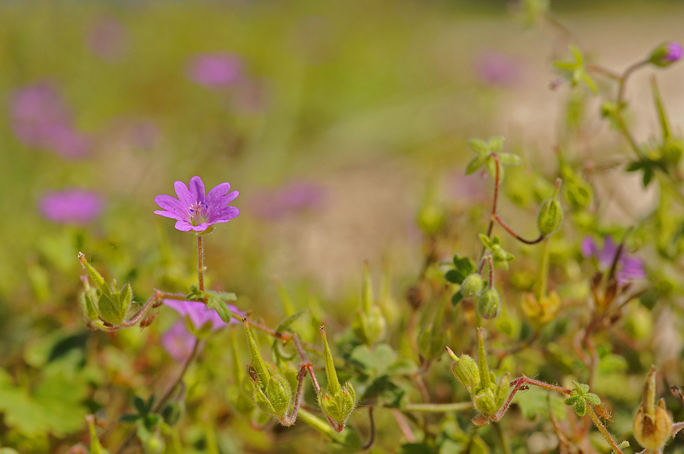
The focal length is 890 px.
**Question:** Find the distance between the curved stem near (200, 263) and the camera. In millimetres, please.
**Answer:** 125 mm

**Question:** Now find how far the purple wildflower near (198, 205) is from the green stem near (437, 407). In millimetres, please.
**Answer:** 47 mm

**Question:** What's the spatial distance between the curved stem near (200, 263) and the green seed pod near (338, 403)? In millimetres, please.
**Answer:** 28 mm

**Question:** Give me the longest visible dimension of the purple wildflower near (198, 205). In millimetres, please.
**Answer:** 12 mm

